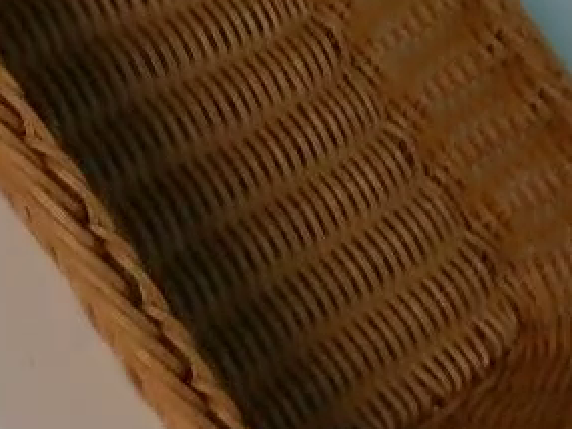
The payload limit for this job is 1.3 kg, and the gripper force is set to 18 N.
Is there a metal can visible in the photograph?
No, there is not.
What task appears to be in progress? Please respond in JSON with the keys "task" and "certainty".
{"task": "possibly reaching into or inspecting an empty wicker basket", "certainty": "low"}
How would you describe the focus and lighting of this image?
The image is somewhat soft and dimly lit, with deep shadow along one inner side of the woven surface.
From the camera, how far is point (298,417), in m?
0.397
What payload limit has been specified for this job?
1.3 kg
